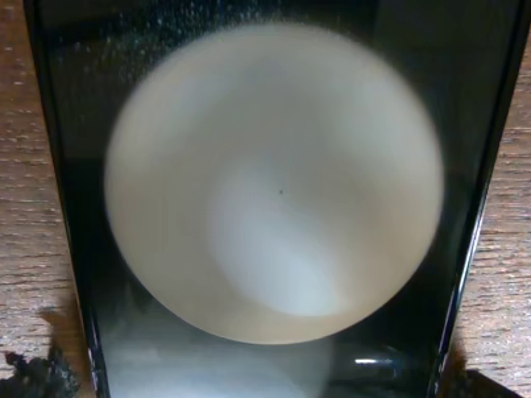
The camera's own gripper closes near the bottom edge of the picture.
Input: Horizontal and vertical move so the jaws point at the phone seen at (266, 237)?
1) right 1mm / down 39mm 2) right 1mm / up 39mm
Output: 2
